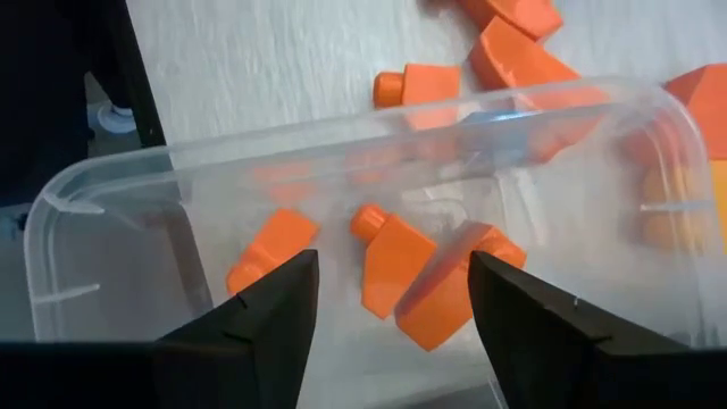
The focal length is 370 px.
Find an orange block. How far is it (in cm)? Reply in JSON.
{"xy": [289, 232], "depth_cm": 25.3}
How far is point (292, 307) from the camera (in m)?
0.074
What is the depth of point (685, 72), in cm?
27.2
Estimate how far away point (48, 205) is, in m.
0.140
